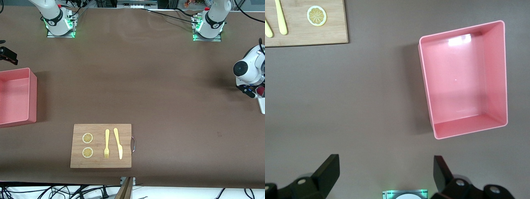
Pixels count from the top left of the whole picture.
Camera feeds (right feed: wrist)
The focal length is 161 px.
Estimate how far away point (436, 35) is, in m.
0.436
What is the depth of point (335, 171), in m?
0.141
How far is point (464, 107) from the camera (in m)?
0.595
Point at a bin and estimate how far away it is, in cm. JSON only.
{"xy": [464, 82], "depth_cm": 57.2}
